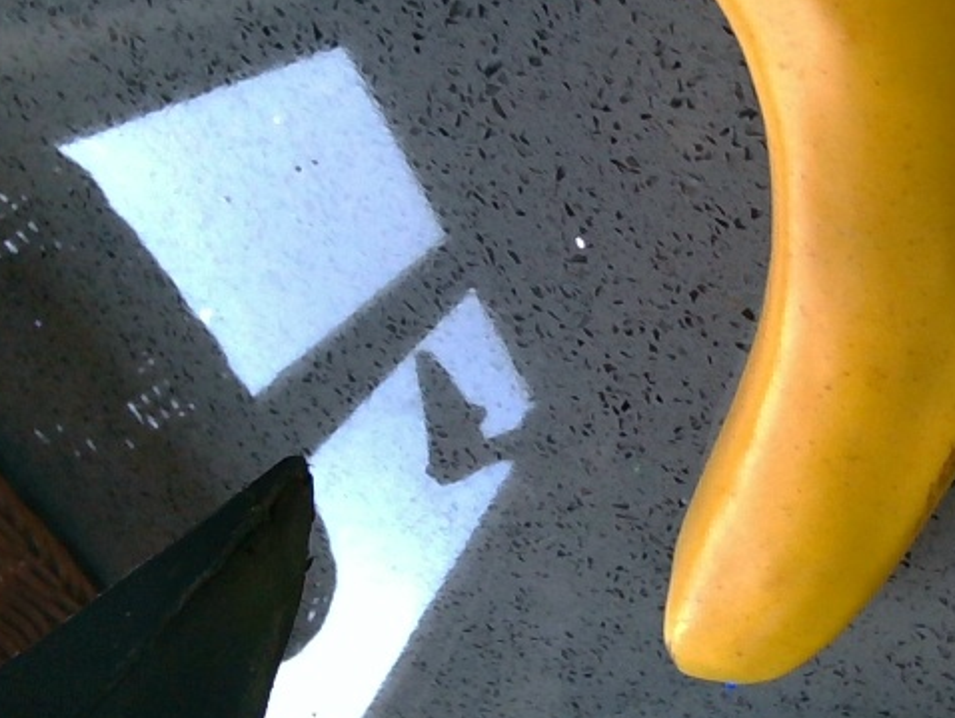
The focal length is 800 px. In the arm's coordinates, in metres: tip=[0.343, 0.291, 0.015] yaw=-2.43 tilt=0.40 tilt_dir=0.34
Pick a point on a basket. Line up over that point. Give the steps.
Basket: at (10, 581)
Going straight down, the gripper lands at: (740, 302)
Gap right in the image ≈ -0.226 m
Gap up in the image ≈ -0.129 m
Image right, in the arm's axes = (cos(yaw), sin(yaw)) = (cos(-2.43), sin(-2.43)) = (-0.757, -0.653)
Image up, in the arm's axes = (-sin(yaw), cos(yaw)) = (0.653, -0.757)
Move = gap right × image right + gap up × image up = -0.226 × (-0.757, -0.653) + (-0.129) × (0.653, -0.757) = (0.087, 0.245) m
Goal = tip + move = (0.343, 0.291) + (0.087, 0.245) = (0.430, 0.536) m
Length of the move = √(0.087² + 0.245²) = 0.260 m
Lined up already (within 0.02 m)? 0.260 ≥ 0.02, so no
